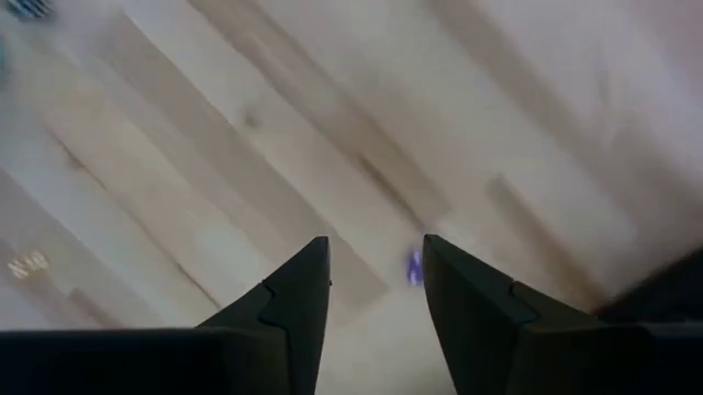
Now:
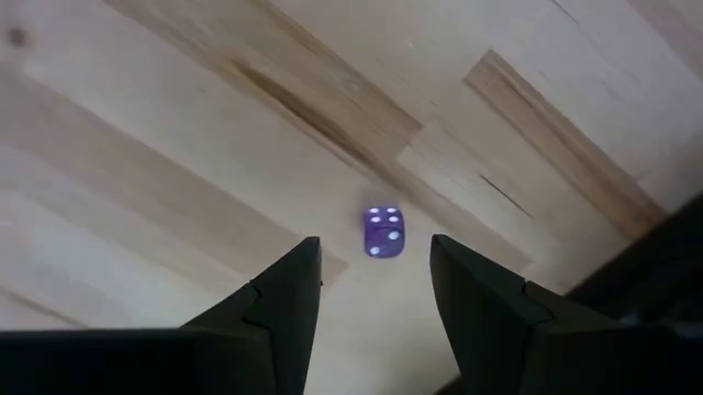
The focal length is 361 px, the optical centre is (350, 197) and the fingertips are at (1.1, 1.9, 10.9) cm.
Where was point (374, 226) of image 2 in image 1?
[416, 262]
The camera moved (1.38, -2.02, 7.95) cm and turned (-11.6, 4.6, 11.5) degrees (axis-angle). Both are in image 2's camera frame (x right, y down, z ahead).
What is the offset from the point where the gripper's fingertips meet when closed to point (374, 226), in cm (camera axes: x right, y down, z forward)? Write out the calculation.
Match in image 1: (416, 262)
Lens distortion: small
Without the rotation = (416, 262) rotated by (11.6, -4.6, -11.5) degrees = (390, 177)
Shift in y = 177 - 226 = -49 px
Pixels from centre = 177 - 197 = -20 px
Depth = (focal length * move down - pixels from centre * move ahead) / shift = (361 * (-2.02) - (-20) * 7.95) / (-49) = (-729.22 - (-159)) / (-49) = -570.22 / (-49) = 11.6 cm
Right of the camera = (x - centre x) * depth / focal length = (374 - 350) * 11.6 / 361 = 0.8 cm
Down from the camera = (y - centre y) * depth / focal length = (226 - 197) * 11.6 / 361 = 0.9 cm
From the fingertips = (right, down, depth) - fingertips = (0.8, 0.9, 11.6) - (1.1, 1.9, 10.9) = (-0.3, -1.0, 0.7) cm
Would the fingertips close on that exact spot? maybe
